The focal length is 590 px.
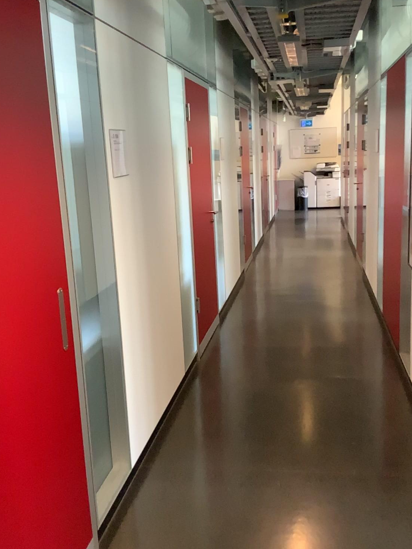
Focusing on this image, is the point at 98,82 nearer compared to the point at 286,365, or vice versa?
the point at 98,82

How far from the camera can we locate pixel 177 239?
12.9 feet

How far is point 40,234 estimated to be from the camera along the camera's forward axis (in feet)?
6.47

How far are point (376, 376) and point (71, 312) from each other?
8.43 ft

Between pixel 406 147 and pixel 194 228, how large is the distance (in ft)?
5.70

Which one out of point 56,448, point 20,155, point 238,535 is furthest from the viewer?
point 238,535

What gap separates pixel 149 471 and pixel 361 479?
3.44 ft

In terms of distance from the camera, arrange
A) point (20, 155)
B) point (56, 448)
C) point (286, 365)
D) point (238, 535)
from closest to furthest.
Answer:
1. point (20, 155)
2. point (56, 448)
3. point (238, 535)
4. point (286, 365)

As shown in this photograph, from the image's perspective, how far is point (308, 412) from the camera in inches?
141

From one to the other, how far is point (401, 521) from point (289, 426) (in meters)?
0.99

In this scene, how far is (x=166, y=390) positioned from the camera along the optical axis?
370cm

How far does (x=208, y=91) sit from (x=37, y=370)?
3.49 meters

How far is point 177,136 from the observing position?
415 centimetres

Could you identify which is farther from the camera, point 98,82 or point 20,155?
point 98,82

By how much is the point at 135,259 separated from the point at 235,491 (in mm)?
1247

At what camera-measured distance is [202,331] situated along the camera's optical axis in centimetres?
495

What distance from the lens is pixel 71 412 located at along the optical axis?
2221mm

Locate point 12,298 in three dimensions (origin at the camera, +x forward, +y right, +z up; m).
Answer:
(1.79, -0.58, -0.07)

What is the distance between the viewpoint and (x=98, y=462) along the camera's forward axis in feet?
8.93

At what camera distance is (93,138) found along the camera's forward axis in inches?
99.8

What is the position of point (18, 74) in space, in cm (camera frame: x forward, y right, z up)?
(184, -58, 61)

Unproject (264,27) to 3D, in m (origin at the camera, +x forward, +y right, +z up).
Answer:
(3.88, 0.38, 1.63)

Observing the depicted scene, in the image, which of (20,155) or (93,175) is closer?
(20,155)
